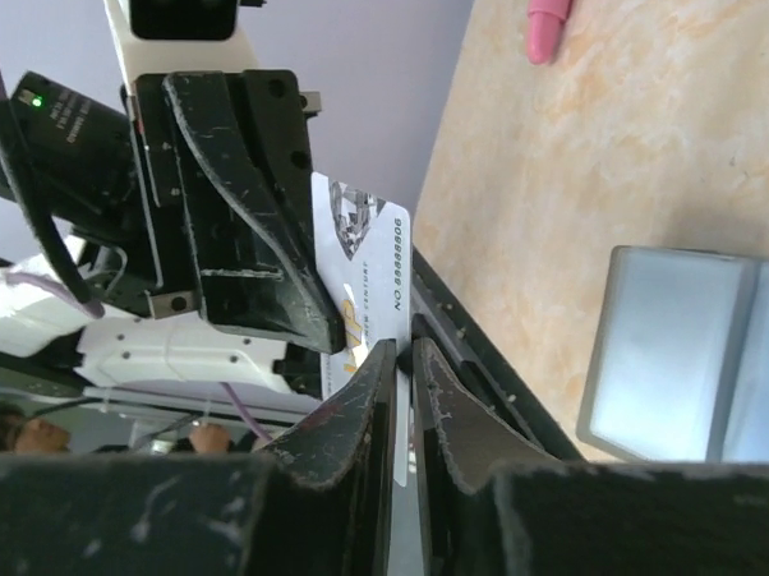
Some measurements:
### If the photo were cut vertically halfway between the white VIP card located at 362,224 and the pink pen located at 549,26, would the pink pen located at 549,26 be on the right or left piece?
right

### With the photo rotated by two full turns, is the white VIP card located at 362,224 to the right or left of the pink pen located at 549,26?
left

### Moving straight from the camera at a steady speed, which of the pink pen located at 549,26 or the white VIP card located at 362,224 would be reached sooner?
the white VIP card

